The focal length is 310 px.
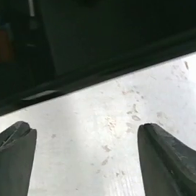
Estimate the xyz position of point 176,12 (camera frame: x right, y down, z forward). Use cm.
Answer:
(2.3, -2.6, 9.3)

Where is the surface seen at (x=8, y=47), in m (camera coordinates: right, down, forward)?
(-0.040, -0.023, 0.140)

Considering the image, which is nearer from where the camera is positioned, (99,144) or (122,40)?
(122,40)

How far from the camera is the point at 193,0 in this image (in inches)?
3.56

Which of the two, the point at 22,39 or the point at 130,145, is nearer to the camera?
the point at 22,39

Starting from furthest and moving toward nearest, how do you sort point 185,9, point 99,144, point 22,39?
point 99,144
point 22,39
point 185,9

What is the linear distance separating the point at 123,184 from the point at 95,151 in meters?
0.051

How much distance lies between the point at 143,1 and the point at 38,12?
0.167ft

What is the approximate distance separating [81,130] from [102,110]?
0.039m

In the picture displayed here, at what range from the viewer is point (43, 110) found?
1.336 ft

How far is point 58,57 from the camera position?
119 millimetres

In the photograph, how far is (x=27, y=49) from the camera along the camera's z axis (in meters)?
0.131

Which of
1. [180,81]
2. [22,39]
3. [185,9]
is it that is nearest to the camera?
[185,9]

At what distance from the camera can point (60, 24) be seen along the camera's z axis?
0.121 metres

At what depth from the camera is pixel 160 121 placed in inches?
15.90

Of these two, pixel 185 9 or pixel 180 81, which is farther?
pixel 180 81

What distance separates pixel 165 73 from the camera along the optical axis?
437mm

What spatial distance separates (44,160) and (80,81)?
28.2 centimetres

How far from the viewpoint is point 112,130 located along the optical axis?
396 mm

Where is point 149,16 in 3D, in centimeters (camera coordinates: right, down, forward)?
(1.6, -2.5, 9.8)

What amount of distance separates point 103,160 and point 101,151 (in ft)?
0.039

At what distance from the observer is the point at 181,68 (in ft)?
1.445

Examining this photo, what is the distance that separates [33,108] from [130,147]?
0.134 m
